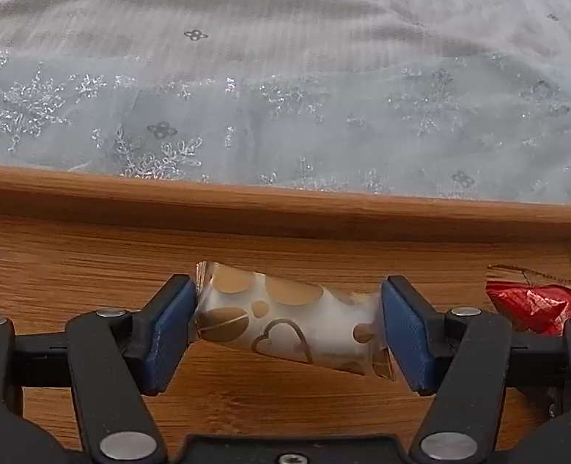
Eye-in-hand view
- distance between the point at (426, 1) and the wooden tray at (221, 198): 30.4 centimetres
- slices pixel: no slices visible
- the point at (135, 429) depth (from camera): 6.8 centimetres
